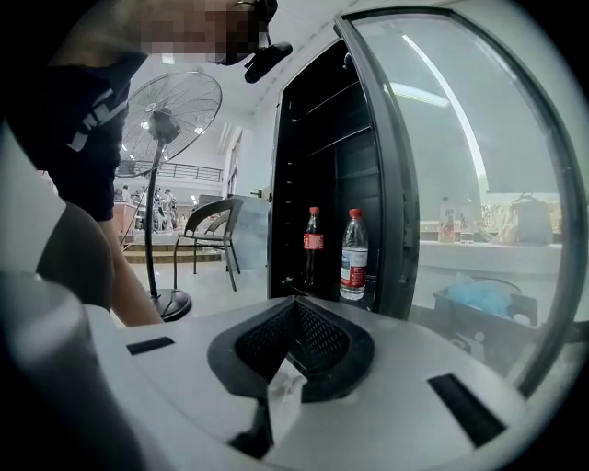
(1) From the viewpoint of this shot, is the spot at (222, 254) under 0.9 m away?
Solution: no
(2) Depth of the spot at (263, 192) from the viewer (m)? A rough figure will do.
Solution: approximately 1.9 m
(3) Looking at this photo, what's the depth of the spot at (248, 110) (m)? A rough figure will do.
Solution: approximately 2.4 m
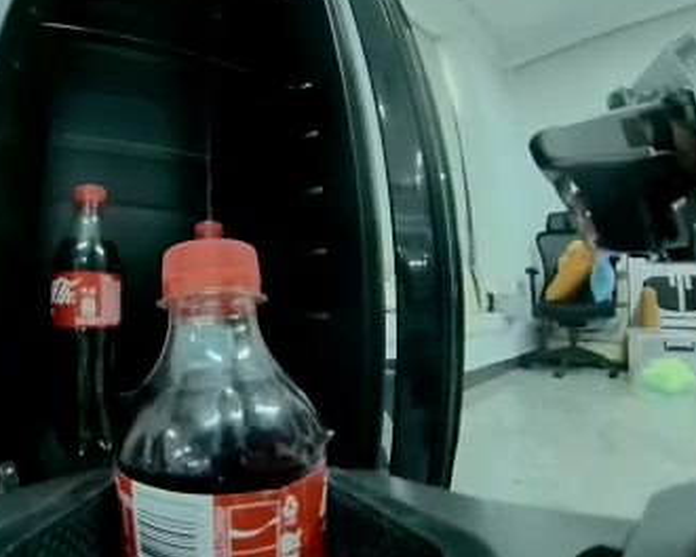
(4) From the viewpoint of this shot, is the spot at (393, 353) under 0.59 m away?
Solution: yes
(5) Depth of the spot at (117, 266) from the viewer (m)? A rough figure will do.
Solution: approximately 0.2 m
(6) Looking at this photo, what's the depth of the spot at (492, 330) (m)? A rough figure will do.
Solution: approximately 2.0 m
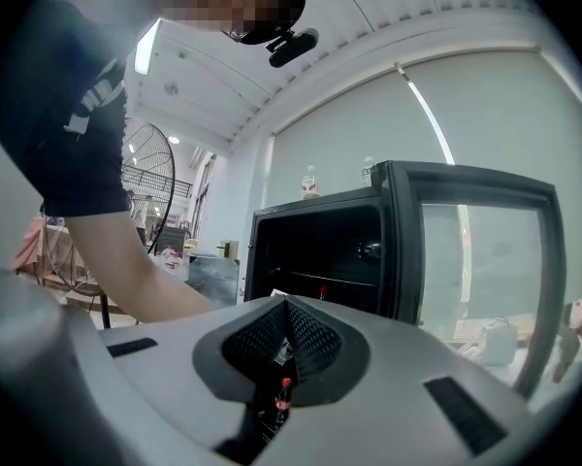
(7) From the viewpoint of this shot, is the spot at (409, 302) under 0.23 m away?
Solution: yes
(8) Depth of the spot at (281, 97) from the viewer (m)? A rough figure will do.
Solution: approximately 1.5 m
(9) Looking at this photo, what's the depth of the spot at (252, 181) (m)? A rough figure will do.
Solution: approximately 1.8 m
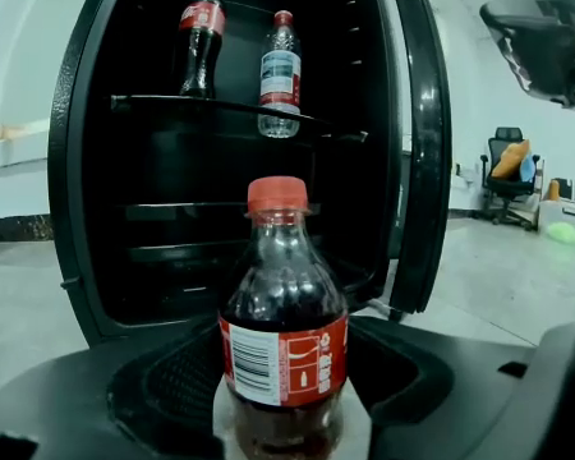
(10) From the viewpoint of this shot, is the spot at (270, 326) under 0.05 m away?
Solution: no
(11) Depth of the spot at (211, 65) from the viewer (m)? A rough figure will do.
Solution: approximately 0.2 m
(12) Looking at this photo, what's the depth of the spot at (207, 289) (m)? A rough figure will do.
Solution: approximately 0.2 m
